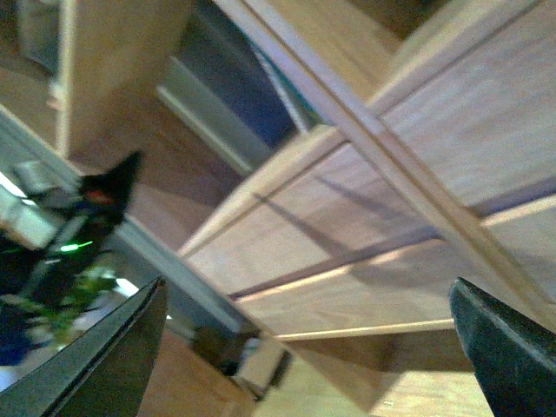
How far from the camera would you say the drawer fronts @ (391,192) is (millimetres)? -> The drawer fronts @ (391,192) sits about 392 millimetres away.
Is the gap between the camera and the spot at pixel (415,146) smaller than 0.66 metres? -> Yes
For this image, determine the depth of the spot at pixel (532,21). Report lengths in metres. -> 0.232 metres.
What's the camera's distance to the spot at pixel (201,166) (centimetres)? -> About 95.2 centimetres.
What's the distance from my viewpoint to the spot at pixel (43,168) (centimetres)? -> Roughly 40.6 centimetres from the viewpoint.
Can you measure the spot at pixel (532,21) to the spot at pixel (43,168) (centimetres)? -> Roughly 48.9 centimetres in a straight line.
